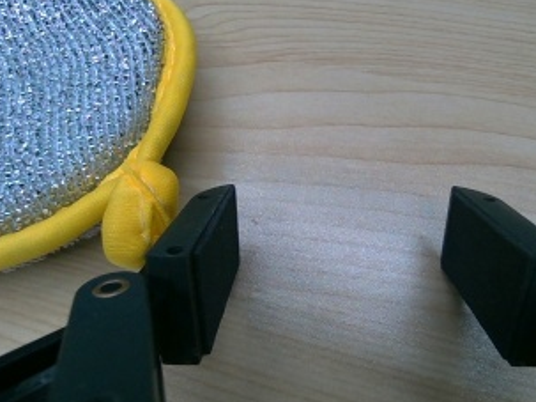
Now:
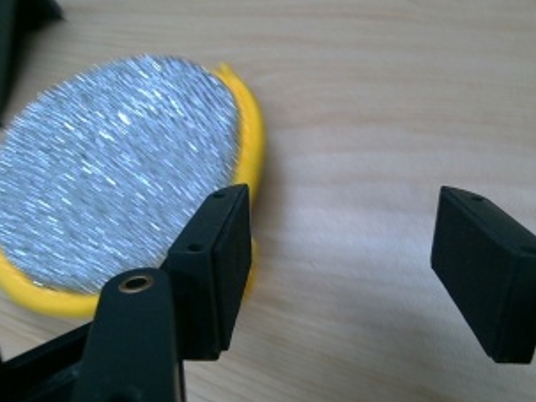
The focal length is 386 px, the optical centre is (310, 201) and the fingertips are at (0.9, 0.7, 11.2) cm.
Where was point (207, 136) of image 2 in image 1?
[115, 43]
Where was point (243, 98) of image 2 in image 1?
[169, 14]
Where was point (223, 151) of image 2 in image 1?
[137, 64]
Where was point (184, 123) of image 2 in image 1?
[83, 27]
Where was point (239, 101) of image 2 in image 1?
[164, 16]
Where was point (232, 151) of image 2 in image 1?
[150, 65]
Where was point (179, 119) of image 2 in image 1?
[76, 24]
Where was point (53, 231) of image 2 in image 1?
out of view
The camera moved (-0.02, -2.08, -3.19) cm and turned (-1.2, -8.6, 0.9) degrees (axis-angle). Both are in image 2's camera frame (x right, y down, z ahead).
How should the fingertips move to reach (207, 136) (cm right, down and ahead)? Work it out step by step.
Same point in image 1: (115, 43)
Lens distortion: small
Without the rotation = (115, 43) rotated by (1.2, 8.6, -0.9) degrees = (179, 46)
Disparity in y = 46 - 136 = -90 px
Pixels from centre = 46 - 201 = -155 px
Depth = (focal length · move down - pixels from centre · move ahead) / disparity = (386 · (-2.08) - (-155) · (-3.19)) / (-90) = (-802.88 - 494.45) / (-90) = -1297.33 / (-90) = 14.4 cm
Right of the camera = (x - centre x) · depth / focal length = (207 - 310) · 14.4 / 386 = -3.8 cm
Down from the camera = (y - centre y) · depth / focal length = (136 - 201) · 14.4 / 386 = -2.4 cm
Offset = (right, down, depth) - fingertips = (-3.8, -2.4, 14.4) - (0.9, 0.7, 11.2) = (-4.7, -3.1, 3.2) cm
Would the fingertips close on that exact spot? no
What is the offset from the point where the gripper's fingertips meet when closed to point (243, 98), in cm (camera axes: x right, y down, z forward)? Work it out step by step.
Same point in image 1: (169, 14)
Lens distortion: small
Without the rotation = (169, 14) rotated by (1.2, 8.6, -0.9) degrees = (228, 14)
Disparity in y = 14 - 98 = -84 px
Pixels from centre = 14 - 201 = -187 px
Depth = (focal length · move down - pixels from centre · move ahead) / disparity = (386 · (-2.08) - (-187) · (-3.19)) / (-84) = (-802.88 - 596.53) / (-84) = -1399.41 / (-84) = 16.7 cm
Right of the camera = (x - centre x) · depth / focal length = (243 - 310) · 16.7 / 386 = -2.9 cm
Down from the camera = (y - centre y) · depth / focal length = (98 - 201) · 16.7 / 386 = -4.5 cm
Offset = (right, down, depth) - fingertips = (-2.9, -4.5, 16.7) - (0.9, 0.7, 11.2) = (-3.8, -5.2, 5.5) cm
Would the fingertips close on that exact spot? no
